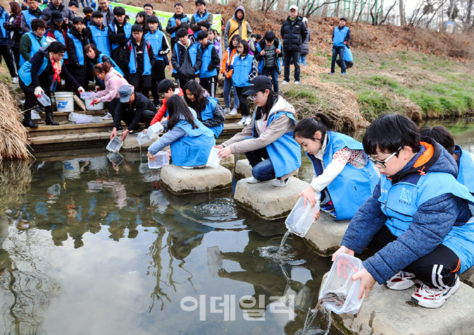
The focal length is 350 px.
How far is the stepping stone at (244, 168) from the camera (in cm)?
566.4
